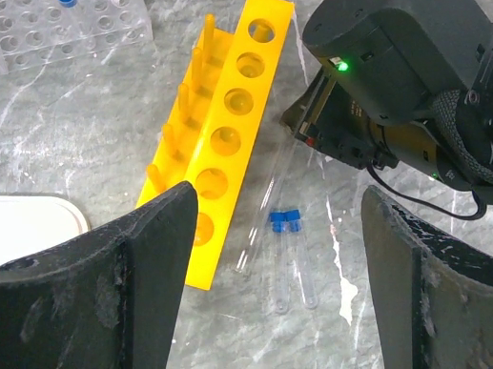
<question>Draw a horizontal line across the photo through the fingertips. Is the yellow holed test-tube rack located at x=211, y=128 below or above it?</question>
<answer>Above.</answer>
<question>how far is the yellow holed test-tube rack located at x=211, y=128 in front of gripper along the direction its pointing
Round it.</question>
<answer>4 inches.</answer>
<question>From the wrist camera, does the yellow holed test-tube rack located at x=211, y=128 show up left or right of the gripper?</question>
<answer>Left.</answer>
